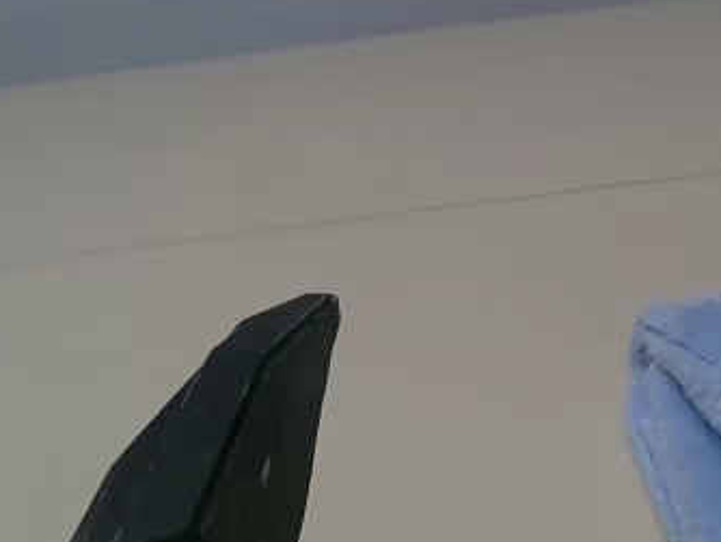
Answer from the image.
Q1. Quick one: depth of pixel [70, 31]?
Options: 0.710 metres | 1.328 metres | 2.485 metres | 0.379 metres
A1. 1.328 metres

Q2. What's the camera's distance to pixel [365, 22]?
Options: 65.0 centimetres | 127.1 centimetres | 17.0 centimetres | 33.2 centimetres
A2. 127.1 centimetres

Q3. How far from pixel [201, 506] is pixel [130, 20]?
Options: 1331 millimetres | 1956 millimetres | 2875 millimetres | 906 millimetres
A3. 1331 millimetres

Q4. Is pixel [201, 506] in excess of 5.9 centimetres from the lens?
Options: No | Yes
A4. Yes

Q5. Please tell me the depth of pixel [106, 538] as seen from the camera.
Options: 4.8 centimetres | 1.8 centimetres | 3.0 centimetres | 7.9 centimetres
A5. 7.9 centimetres

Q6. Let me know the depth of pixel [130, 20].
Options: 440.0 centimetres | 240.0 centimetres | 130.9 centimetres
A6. 130.9 centimetres

